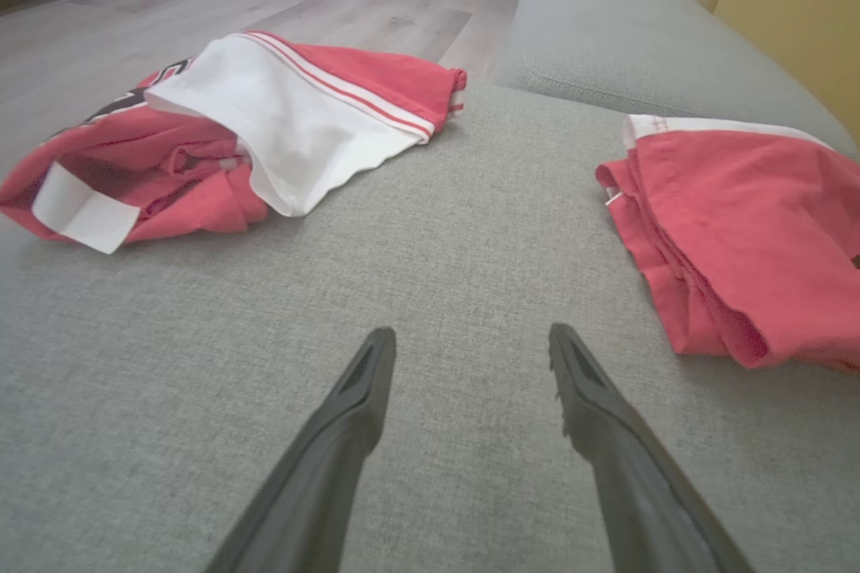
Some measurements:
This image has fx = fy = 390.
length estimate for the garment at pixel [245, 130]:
222 mm
